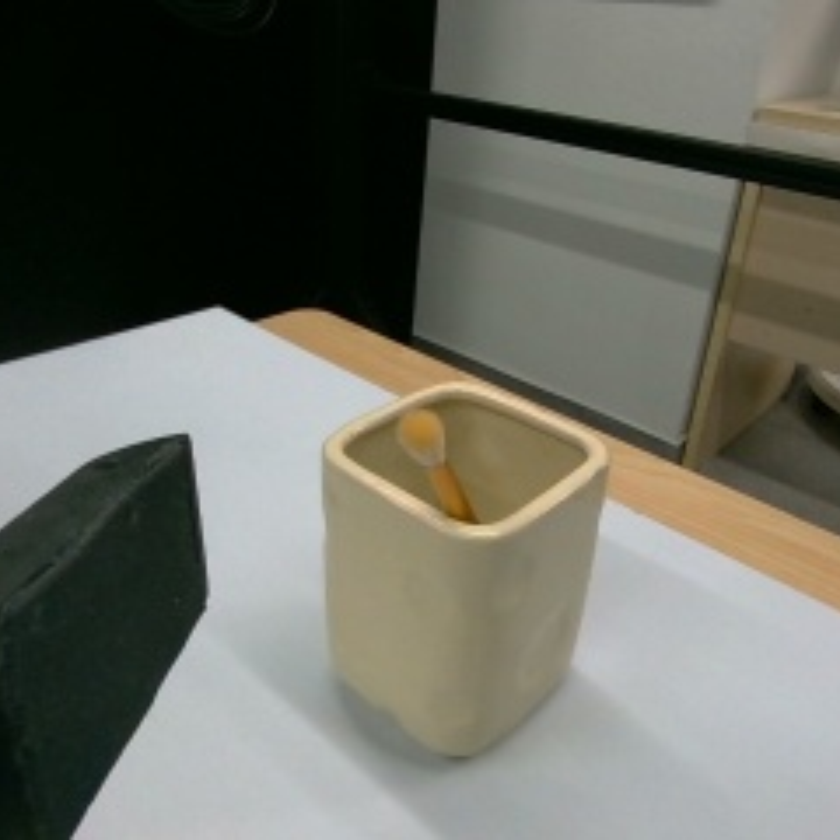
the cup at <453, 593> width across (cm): 9
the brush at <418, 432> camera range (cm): 20
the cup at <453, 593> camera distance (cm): 23
